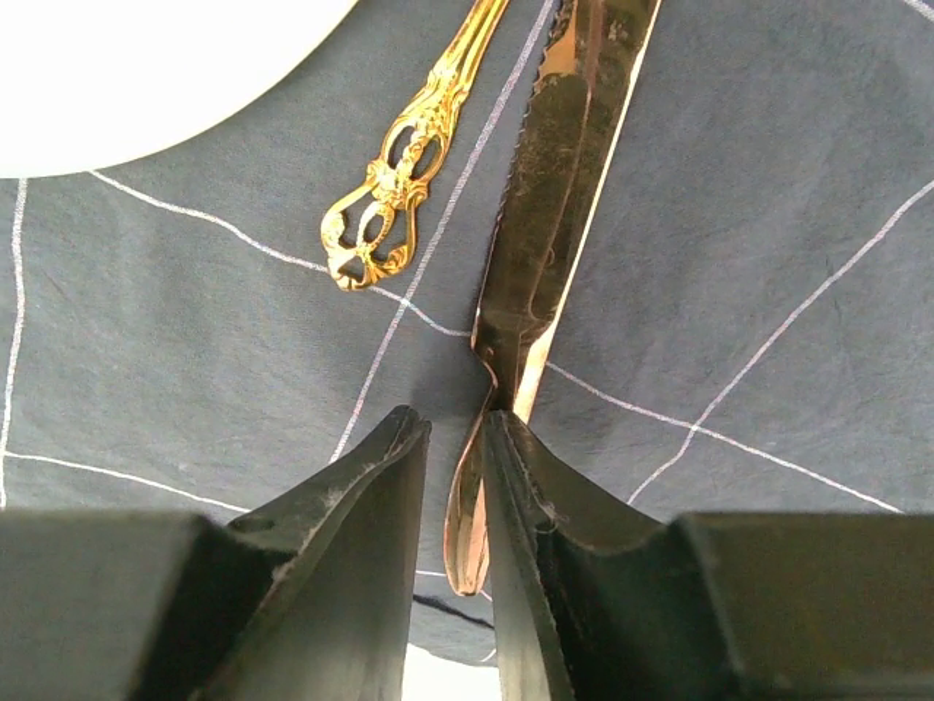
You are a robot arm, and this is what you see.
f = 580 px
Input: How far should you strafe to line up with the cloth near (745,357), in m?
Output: Should be 0.074 m right.
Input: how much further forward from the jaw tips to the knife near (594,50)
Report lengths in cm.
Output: Still 2.6 cm.
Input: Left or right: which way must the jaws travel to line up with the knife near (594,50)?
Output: Should be right.
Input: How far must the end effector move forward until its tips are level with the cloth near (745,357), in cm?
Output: 0.9 cm more.
